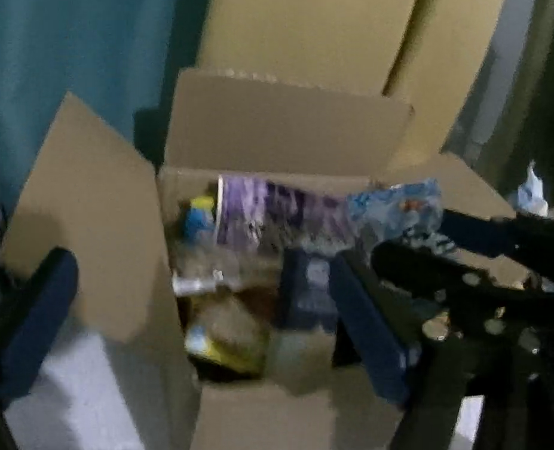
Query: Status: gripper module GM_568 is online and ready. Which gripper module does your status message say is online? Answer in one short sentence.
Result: The gripper module online is GM_568.
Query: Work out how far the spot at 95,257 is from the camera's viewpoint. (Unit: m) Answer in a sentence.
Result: It's roughly 0.172 m from the lens.
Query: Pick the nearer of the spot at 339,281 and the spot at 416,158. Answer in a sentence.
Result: The spot at 339,281 is in front.
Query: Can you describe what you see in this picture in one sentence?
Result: I see an open cardboard box filled with assorted packaged items, with dark gripper parts in front of it and blue and yellowish surfaces behind it.
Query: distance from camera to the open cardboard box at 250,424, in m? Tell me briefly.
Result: 0.195 m.
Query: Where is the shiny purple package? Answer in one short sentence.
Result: The purple package is inside the open cardboard box.
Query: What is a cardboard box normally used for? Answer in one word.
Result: Storage
